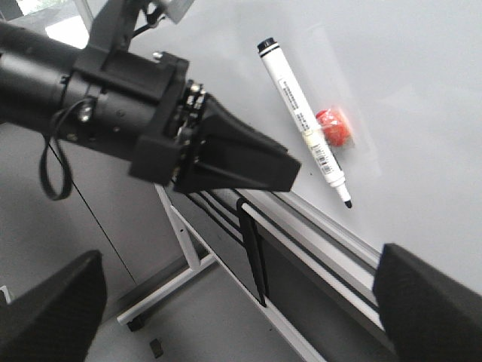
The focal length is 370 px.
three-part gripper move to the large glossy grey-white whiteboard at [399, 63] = right by 3.5 in, up by 2.2 in and forward by 4.7 in
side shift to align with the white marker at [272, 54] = right by 0.9 in
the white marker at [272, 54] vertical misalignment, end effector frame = up by 2.3 in
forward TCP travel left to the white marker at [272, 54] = 6.8 in
